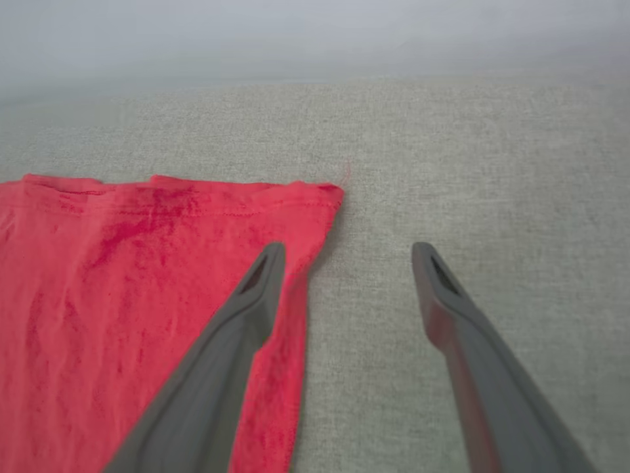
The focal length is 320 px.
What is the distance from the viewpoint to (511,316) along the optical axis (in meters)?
0.155

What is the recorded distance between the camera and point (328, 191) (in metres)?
0.202

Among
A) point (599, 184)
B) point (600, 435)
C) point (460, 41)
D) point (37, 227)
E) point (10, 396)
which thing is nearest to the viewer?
point (600, 435)

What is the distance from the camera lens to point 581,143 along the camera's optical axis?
0.182 m

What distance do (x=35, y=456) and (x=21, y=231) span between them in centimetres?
15.7

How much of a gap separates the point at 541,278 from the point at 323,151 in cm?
15.2

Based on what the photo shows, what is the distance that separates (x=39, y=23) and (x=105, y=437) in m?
0.463

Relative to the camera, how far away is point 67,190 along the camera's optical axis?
258 mm

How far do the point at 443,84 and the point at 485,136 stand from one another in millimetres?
56

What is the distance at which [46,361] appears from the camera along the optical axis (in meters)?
0.208

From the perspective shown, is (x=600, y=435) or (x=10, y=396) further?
(x=10, y=396)

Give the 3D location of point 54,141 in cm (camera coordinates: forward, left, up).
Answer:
(29.1, 22.8, 8.3)

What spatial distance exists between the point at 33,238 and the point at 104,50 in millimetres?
290

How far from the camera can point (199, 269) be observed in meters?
0.205

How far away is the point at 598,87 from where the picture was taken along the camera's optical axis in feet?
0.642

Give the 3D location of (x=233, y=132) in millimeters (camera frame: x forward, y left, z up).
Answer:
(246, 61, 79)

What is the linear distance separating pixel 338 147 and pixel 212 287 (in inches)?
4.76

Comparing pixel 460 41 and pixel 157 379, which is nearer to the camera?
pixel 157 379

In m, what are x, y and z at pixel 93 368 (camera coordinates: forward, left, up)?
(0.198, 0.131, -0.078)

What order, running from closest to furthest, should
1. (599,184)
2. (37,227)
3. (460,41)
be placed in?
(599,184) < (37,227) < (460,41)

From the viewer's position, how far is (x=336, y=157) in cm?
21.4

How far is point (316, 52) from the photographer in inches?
14.35

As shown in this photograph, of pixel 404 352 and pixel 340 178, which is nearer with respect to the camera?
pixel 404 352
